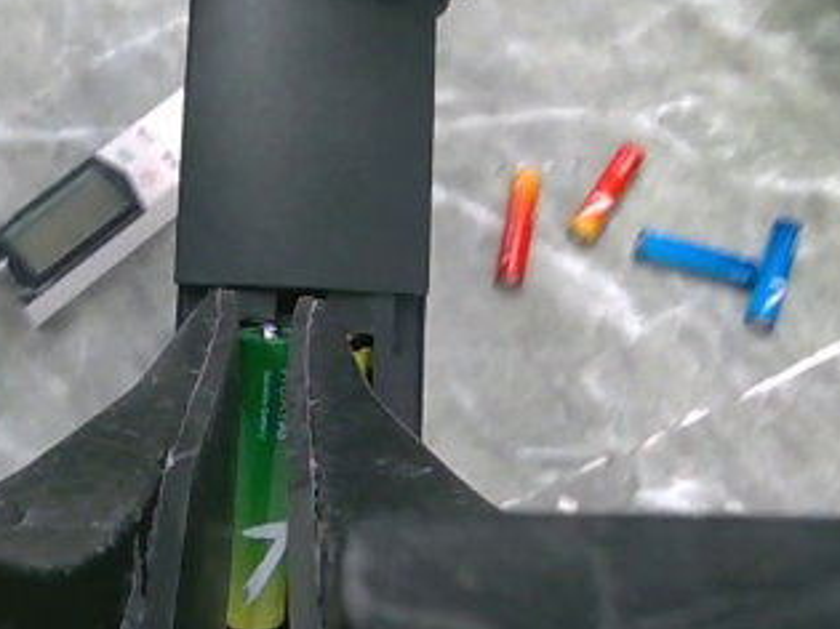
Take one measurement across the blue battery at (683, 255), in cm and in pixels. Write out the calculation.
Physical size ~ 4.5 cm
Edge pixels: (635, 242), (759, 276)
Apparent size = sqrt((759 - 635)**2 + (276 - 242)**2) = 129 px
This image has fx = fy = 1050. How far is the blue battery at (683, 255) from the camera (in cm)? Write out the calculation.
Depth = focal length * physical size / apparent size = 1050 * 4.5 / 129 = 36.6 cm
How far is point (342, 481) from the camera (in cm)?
8.4
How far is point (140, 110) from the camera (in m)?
0.398
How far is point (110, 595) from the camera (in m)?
0.065
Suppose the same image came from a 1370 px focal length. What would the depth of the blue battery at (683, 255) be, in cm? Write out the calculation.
Depth = focal length * physical size / apparent size = 1370 * 4.5 / 129 = 47.8 cm
